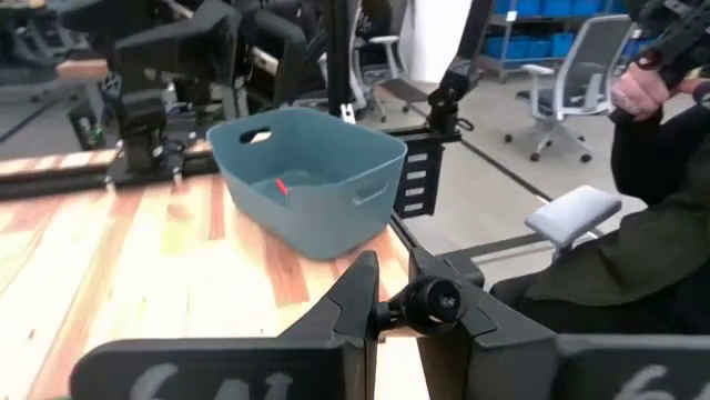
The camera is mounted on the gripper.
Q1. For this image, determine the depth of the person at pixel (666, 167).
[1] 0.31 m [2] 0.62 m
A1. 2

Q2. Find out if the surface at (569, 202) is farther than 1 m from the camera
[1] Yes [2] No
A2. 2

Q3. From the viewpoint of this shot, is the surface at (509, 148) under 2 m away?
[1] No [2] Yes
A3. 1

